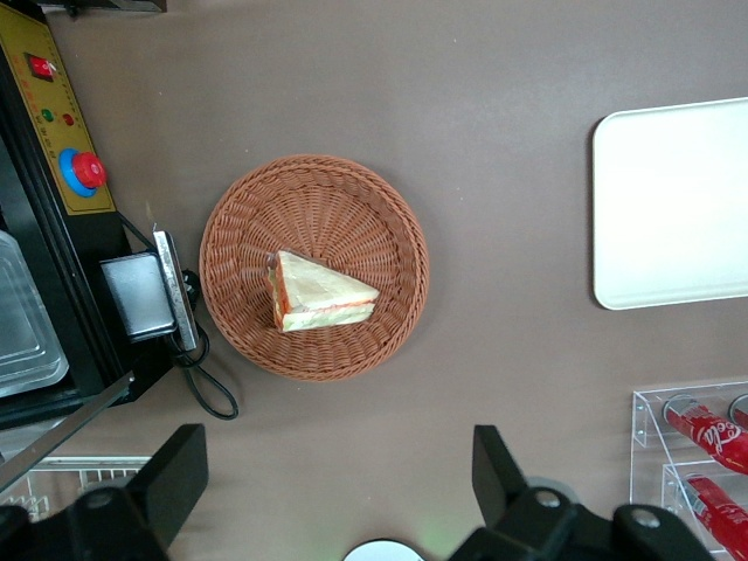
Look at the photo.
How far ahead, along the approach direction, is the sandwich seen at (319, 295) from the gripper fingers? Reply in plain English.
Along the gripper's pointing direction, the sandwich seen at (319, 295) lies ahead of the fingertips by 14.8 inches.
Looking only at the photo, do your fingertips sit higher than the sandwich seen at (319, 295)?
No.
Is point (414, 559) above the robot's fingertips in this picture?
No.
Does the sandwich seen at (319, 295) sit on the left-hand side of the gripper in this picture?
yes
